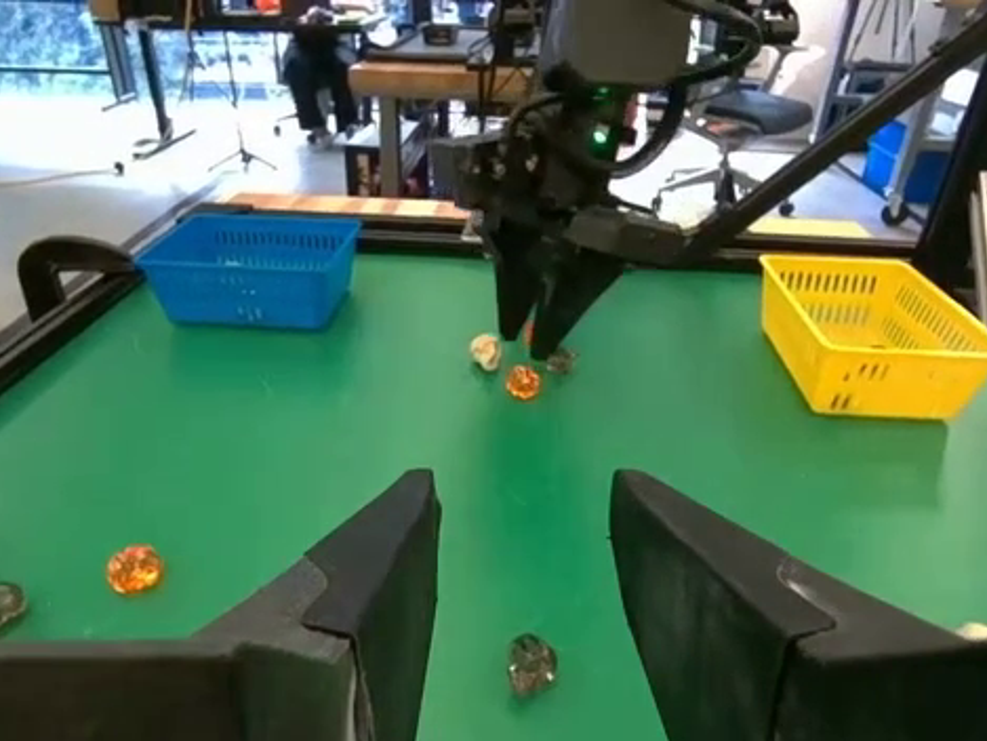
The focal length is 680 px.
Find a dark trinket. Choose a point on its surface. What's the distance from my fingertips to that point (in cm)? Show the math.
Where the fingertips would meet: at (524, 505), depth ~ 11.0 cm
Dark trinket: at (529, 668), depth ~ 27.5 cm
Forward = object depth - fingertip depth = 27.5 - 11.0 = 16.5 cm
Right of the fingertips ~ 1.7 cm
Down from the fingertips ~ 9.5 cm
Straight-line distance = sqrt(forward**2 + right**2 + down**2) = sqrt(16.5**2 + 1.7**2 + 9.5**2) = 19.1 cm
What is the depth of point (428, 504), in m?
0.092
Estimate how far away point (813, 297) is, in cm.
54.7
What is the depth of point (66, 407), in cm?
44.2
